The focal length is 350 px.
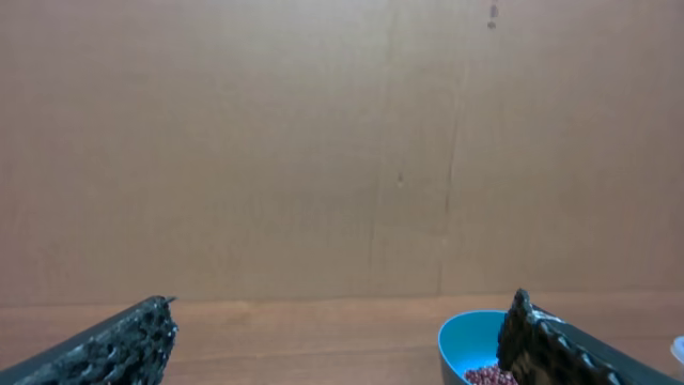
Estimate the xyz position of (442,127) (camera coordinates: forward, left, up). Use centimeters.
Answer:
(63.5, -18.2, 12.0)

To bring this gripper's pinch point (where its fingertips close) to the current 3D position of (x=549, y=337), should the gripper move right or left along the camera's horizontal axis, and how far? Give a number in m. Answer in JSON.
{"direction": "right", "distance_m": 0.046}

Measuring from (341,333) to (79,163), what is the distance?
501mm

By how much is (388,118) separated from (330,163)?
0.130 m

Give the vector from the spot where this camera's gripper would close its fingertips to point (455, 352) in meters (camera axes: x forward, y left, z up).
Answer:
(0.305, -0.131, -0.151)

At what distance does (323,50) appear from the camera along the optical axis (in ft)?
1.903

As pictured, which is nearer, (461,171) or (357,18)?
(357,18)

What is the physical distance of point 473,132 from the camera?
64.5cm

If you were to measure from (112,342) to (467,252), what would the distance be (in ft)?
2.254

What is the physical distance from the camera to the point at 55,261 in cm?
57.6

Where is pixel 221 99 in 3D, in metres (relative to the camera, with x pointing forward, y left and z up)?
(0.571, 0.201, 0.154)

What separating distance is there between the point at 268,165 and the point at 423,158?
0.280 metres

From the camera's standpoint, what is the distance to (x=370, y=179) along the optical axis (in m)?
0.632

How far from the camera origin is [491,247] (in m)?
0.691

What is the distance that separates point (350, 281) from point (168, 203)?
35.2cm

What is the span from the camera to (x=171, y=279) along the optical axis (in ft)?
2.003

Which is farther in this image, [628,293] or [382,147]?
[628,293]

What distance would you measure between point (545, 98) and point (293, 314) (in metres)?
0.610

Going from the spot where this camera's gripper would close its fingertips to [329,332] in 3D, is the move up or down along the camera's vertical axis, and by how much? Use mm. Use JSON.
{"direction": "down", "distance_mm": 183}

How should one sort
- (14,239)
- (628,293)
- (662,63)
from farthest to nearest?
(628,293) → (662,63) → (14,239)

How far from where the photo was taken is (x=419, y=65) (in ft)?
1.995

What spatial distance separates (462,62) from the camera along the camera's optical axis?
0.618 meters

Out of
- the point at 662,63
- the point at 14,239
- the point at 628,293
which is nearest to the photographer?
the point at 14,239

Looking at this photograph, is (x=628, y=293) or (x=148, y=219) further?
(x=628, y=293)

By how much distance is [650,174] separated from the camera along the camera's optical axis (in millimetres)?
712

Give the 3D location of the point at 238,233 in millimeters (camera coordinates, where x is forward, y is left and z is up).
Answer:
(614, 186, -71)

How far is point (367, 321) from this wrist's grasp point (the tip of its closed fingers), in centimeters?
51.9
